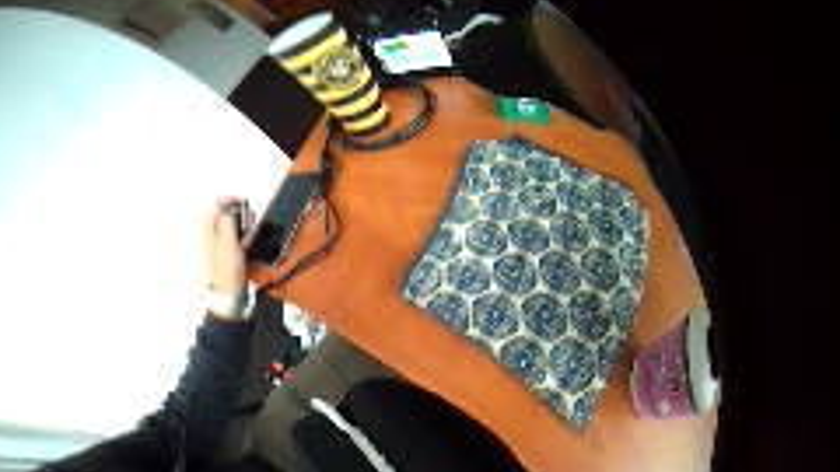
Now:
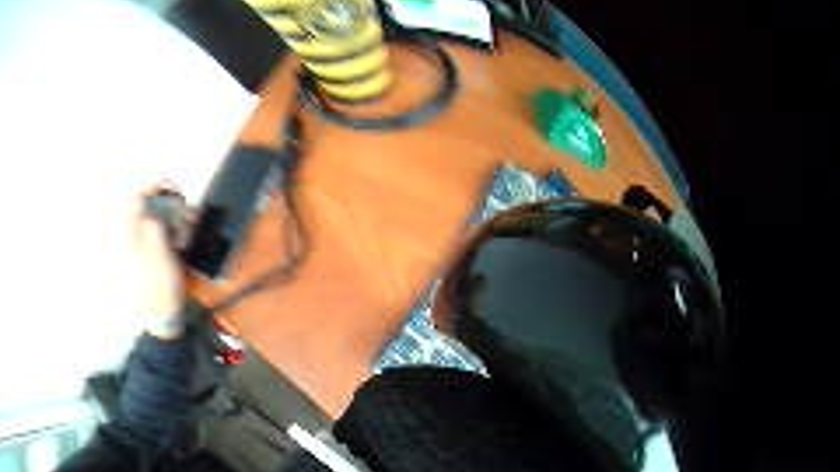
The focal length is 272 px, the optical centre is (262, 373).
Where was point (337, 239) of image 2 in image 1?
[364, 218]
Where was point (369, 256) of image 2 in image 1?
[388, 223]
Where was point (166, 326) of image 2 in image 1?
[225, 308]
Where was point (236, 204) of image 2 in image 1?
[286, 211]
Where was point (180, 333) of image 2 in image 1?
[237, 315]
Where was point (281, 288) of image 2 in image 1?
[323, 261]
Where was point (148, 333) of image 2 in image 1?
[210, 314]
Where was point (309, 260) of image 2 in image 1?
[343, 237]
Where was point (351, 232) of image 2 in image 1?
[373, 211]
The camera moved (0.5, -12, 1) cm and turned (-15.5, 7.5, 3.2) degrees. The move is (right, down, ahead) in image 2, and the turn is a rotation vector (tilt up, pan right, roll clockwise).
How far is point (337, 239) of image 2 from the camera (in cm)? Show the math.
In image 1: (364, 218)
Lens distortion: too large to triangulate
Estimated depth ~ 19.0 cm
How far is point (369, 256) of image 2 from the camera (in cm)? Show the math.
In image 1: (388, 223)
Lens distortion: too large to triangulate
Estimated depth ~ 17.7 cm
